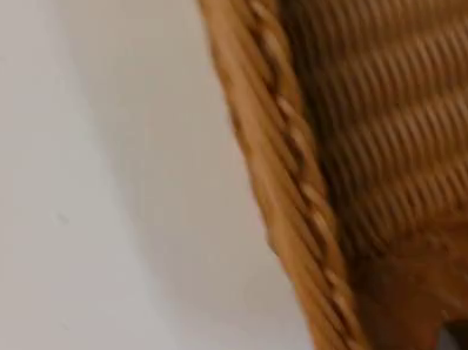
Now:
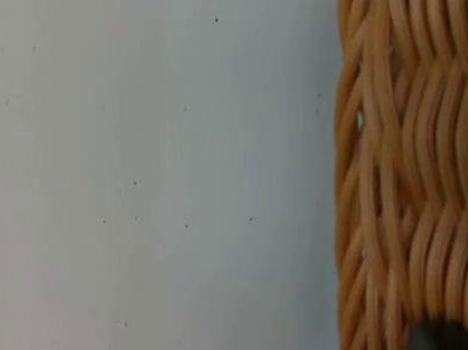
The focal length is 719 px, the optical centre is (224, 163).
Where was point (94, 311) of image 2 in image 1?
[178, 74]
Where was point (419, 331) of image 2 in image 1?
on the gripper
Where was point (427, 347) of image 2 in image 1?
on the gripper
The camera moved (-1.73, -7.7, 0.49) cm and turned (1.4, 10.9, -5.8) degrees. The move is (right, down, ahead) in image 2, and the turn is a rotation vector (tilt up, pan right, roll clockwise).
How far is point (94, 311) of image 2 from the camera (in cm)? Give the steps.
Match in image 1: (178, 74)
Lens distortion: small
With the camera's turn undone = (178, 74) rotated by (-1.4, -10.9, 5.8) degrees = (47, 78)
Shift in y = 78 - 311 = -233 px
Pixels from centre = 78 - 163 = -85 px
Depth = (focal length * move down - pixels from centre * move ahead) / shift = (719 * (-7.7) - (-85) * 0.49) / (-233) = (-5536.3 - (-41.65)) / (-233) = -5494.65 / (-233) = 23.6 cm
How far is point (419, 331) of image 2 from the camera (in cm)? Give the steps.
Match in image 1: it moves with the camera, so can't triangulate
Depth ~ 11.4 cm
